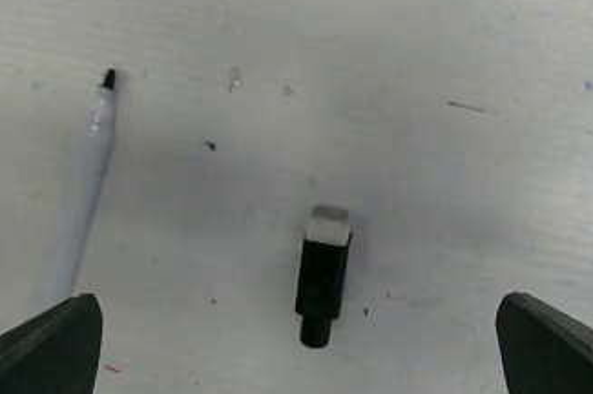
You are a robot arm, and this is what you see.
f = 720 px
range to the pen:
21.0 centimetres.
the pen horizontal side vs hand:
Left.
